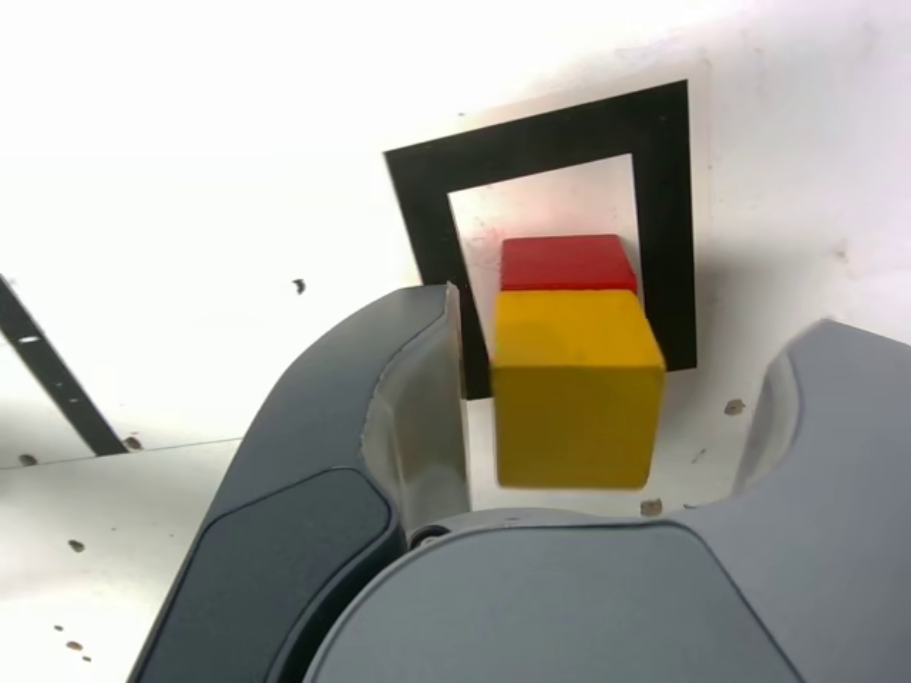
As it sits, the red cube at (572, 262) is 4 centimeters tall.
